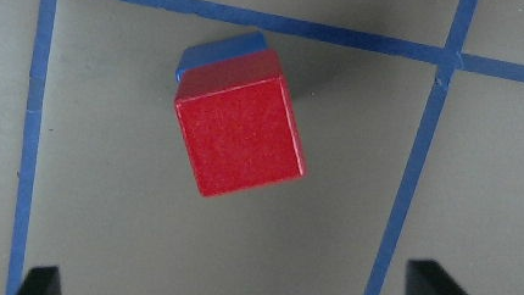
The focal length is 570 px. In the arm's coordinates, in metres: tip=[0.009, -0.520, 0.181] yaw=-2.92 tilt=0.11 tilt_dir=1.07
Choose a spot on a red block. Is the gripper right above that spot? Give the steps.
Red block: pixel (232, 104)
Where the gripper would land: (230, 162)
Offset right in the image ≈ 0.002 m
Offset up in the image ≈ 0.026 m
Image right, in the arm's axes = (cos(yaw), sin(yaw)) = (cos(-2.92), sin(-2.92)) = (-0.976, -0.220)
Image up, in the arm's axes = (-sin(yaw), cos(yaw)) = (0.220, -0.976)
Move = offset right × image right + offset up × image up = 0.002 × (-0.976, -0.220) + 0.026 × (0.220, -0.976) = (0.004, -0.026) m
New position = tip + move = (0.009, -0.520) + (0.004, -0.026) = (0.013, -0.546) m
Distance to move = √(0.004² + (-0.026)²) = 0.026 m
Lined up (within 0.02 m)? 0.026 ≥ 0.02, so no
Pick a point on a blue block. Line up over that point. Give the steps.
Blue block: pixel (218, 51)
Where the gripper would land: (230, 162)
Offset right in the image ≈ -0.006 m
Offset up in the image ≈ 0.038 m
Image right, in the arm's axes = (cos(yaw), sin(yaw)) = (cos(-2.92), sin(-2.92)) = (-0.976, -0.220)
Image up, in the arm's axes = (-sin(yaw), cos(yaw)) = (0.220, -0.976)
Move = offset right × image right + offset up × image up = -0.006 × (-0.976, -0.220) + 0.038 × (0.220, -0.976) = (0.014, -0.036) m
New position = tip + move = (0.009, -0.520) + (0.014, -0.036) = (0.023, -0.556) m
Distance to move = √(0.014² + (-0.036)²) = 0.039 m
Lined up before the move (within 0.02 m)? 0.039 ≥ 0.02, so no
